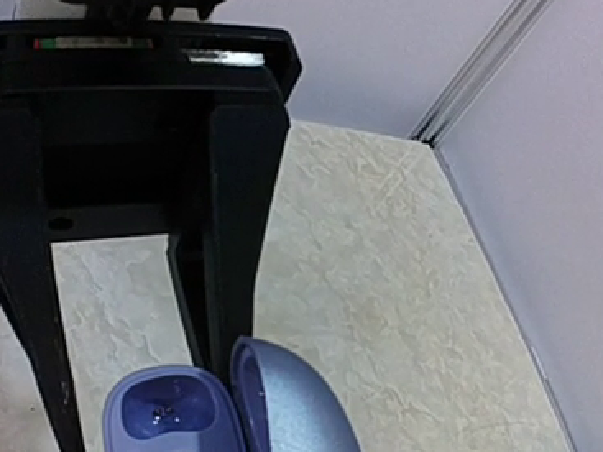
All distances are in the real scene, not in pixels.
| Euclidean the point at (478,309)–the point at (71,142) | 57.7cm |
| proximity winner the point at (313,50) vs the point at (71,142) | the point at (71,142) |
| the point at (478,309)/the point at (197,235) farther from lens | the point at (478,309) |
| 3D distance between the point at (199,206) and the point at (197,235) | 1.4cm |
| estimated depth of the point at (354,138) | 74.0cm |
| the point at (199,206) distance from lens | 13.8cm |
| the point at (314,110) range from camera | 78.1cm |
